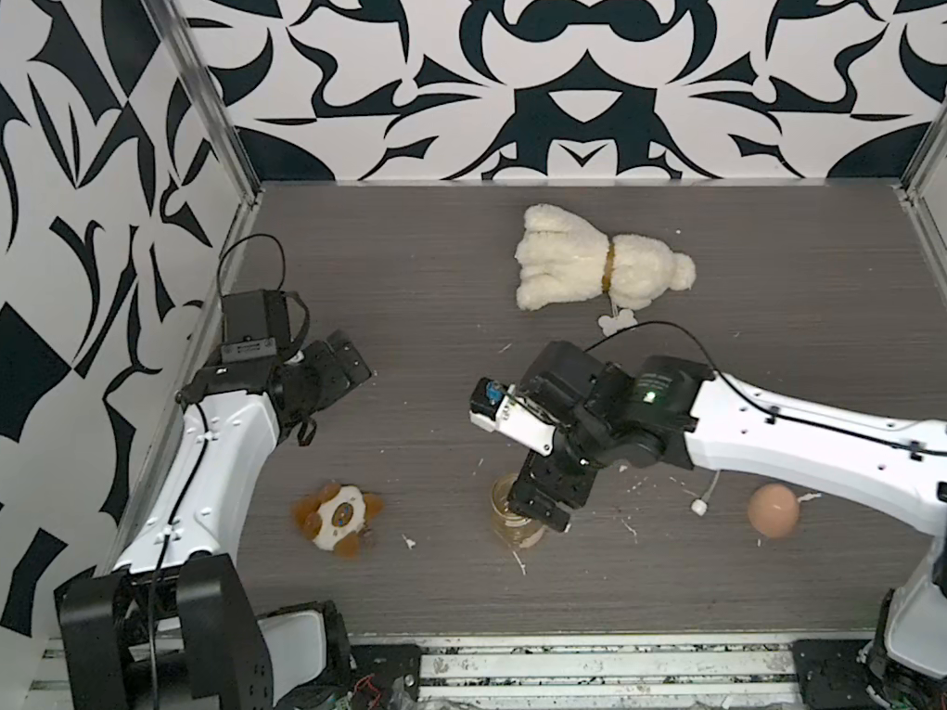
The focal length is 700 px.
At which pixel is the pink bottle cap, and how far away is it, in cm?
(773, 510), 84.1 cm
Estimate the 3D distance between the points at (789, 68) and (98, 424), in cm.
109.8
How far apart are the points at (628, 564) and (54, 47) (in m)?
0.884
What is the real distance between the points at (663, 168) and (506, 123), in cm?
29.3
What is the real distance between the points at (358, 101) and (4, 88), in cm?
49.5
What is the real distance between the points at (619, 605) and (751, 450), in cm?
39.9
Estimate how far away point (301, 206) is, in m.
1.216
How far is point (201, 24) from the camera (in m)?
1.028
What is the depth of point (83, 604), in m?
0.406
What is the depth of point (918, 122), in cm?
118.9
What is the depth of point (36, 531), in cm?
76.7
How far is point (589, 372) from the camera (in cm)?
60.5
